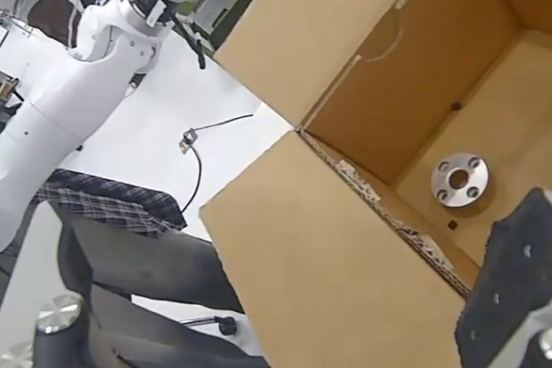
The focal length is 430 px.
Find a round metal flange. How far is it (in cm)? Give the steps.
Location: (459, 180)
Edges: (431, 180), (489, 180)
Size in pixels = 489 − 431 = 58 px
True size ≈ 5.6 cm
Depth = focal length × true size / size in pixels = 430 × 5.6 / 58 = 41.5 cm
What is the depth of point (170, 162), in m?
2.243
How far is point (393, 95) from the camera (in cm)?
40.5
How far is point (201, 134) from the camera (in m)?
2.160
